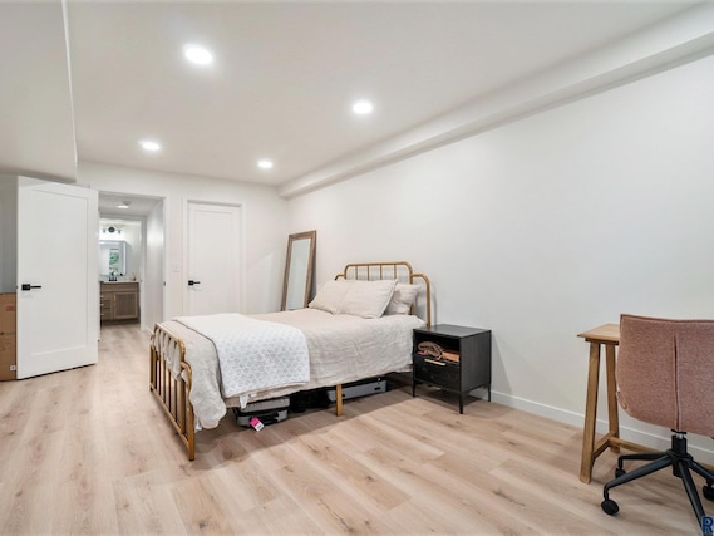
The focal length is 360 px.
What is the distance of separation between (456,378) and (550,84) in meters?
2.27

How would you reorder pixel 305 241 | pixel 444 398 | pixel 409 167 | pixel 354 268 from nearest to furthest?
pixel 444 398
pixel 409 167
pixel 354 268
pixel 305 241

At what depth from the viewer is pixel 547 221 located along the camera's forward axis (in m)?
2.75

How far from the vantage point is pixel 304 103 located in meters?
3.05

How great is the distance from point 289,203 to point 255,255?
3.42 ft

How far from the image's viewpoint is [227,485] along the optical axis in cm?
191

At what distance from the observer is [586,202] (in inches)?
100

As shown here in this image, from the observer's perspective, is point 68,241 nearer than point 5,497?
No

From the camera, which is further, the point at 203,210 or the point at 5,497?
the point at 203,210

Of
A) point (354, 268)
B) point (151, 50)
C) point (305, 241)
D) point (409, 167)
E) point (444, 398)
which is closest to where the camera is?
point (151, 50)

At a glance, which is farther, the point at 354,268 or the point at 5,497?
the point at 354,268

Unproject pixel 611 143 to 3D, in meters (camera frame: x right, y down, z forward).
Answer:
(1.71, -0.84, 2.44)

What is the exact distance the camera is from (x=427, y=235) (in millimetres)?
3652

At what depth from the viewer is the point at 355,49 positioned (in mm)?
2306

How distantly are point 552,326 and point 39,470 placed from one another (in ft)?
11.1

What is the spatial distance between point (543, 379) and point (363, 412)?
142 cm

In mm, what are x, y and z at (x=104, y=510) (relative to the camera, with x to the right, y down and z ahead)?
(-1181, 1133, 1691)

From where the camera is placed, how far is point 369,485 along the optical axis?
75.1 inches

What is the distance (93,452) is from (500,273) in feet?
10.3

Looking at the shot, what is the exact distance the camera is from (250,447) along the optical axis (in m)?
2.33

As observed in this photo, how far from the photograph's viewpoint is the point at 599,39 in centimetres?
224

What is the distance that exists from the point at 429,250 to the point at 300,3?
2345mm

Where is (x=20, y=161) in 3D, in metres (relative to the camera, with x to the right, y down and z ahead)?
(-3.31, -1.05, 3.56)
